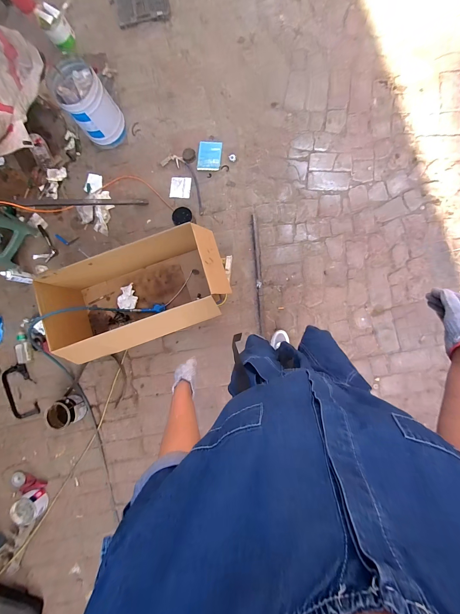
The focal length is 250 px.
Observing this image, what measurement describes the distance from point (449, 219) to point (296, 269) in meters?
0.83

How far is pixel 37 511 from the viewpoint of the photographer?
1.51 metres

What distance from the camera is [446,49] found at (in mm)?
1409

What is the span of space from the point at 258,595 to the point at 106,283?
1.66 meters

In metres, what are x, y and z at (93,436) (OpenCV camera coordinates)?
(-0.833, 0.793, 1.535)

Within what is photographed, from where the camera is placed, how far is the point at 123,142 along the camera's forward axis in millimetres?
1604

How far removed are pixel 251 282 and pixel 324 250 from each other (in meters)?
0.45

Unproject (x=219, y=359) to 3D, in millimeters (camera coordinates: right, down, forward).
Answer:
(-61, 317, 1504)

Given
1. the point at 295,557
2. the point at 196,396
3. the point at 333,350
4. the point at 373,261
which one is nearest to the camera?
the point at 295,557

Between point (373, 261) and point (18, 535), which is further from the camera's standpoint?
point (18, 535)

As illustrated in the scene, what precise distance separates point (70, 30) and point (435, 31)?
7.308 feet

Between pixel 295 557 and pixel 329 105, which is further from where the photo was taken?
pixel 329 105

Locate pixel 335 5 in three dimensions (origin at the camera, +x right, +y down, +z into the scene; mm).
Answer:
(615, -1752, 1459)

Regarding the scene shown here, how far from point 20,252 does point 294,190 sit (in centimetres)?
173.7

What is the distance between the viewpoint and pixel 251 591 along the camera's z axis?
14.6 cm

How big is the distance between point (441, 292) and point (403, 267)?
3.254 feet

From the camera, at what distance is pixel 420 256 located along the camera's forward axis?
1328 millimetres

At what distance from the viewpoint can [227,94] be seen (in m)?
1.53

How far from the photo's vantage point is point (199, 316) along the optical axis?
4.144 feet

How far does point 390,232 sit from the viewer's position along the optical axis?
1.35 metres

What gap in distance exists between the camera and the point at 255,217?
1.47 m

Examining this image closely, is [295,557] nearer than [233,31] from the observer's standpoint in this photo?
Yes

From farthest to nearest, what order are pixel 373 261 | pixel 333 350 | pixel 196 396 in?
pixel 196 396 → pixel 373 261 → pixel 333 350
